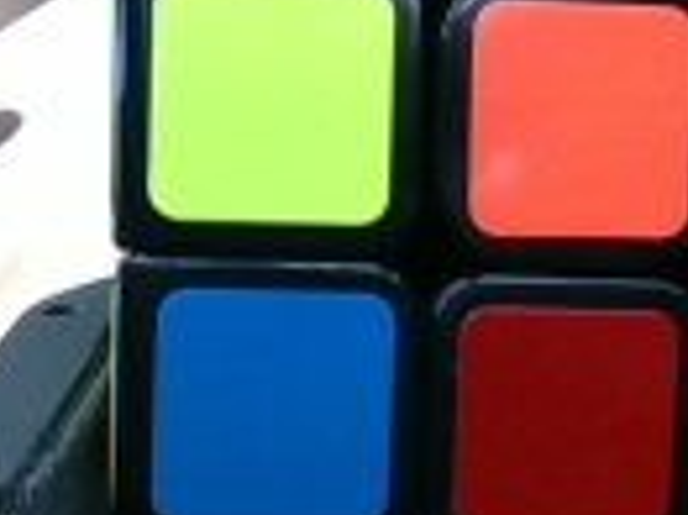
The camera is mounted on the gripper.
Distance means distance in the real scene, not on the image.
the point at (65, 480) to the point at (470, 70) dist: 4.0 centimeters
distance between the point at (76, 433) and the point at (160, 349): 0.8 centimeters
range to the point at (470, 70): 8.2 centimeters
the point at (160, 349) range from camera: 8.2 centimeters
sensor-to-point at (65, 480) distance: 7.8 centimeters
the point at (417, 2) z-depth: 8.1 centimeters
